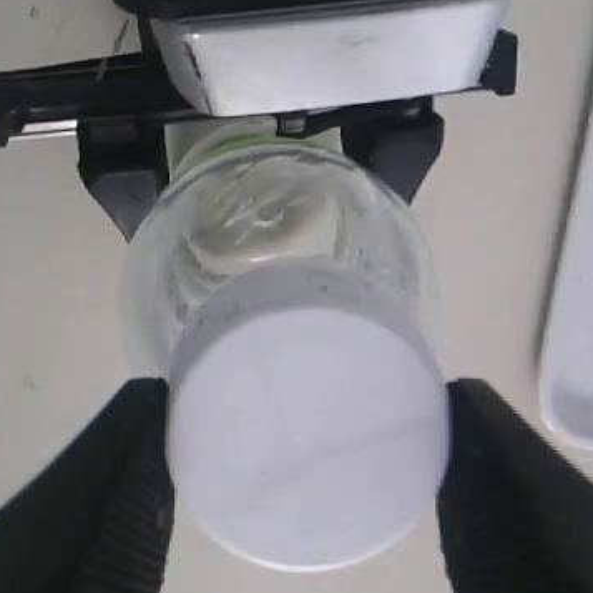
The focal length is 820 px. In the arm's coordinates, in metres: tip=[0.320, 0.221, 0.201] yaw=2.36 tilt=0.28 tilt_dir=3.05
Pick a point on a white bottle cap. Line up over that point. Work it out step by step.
White bottle cap: at (309, 436)
Where the gripper would land: (172, 195)
Error right in the picture ≈ -0.005 m, after correcting for the viewing angle (in raw pixels, the point is right of the landing spot)
Error up in the picture ≈ 0.011 m, after correcting for the viewing angle (in raw pixels, the point is below the landing spot)
Picture right, in the arm's axes = (cos(yaw), sin(yaw)) = (cos(2.36), sin(2.36)) = (-0.710, 0.704)
Picture up, in the arm's axes = (-sin(yaw), cos(yaw)) = (-0.704, -0.710)
Move = error right × picture right + error up × picture up = -0.005 × (-0.710, 0.704) + 0.011 × (-0.704, -0.710) = (-0.004, -0.011) m
Goal = tip + move = (0.320, 0.221) + (-0.004, -0.011) = (0.316, 0.210) m
Length of the move = √((-0.004)² + (-0.011)²) = 0.012 m
Lined up to begin with (within 0.02 m)? 0.012 < 0.02, so yes
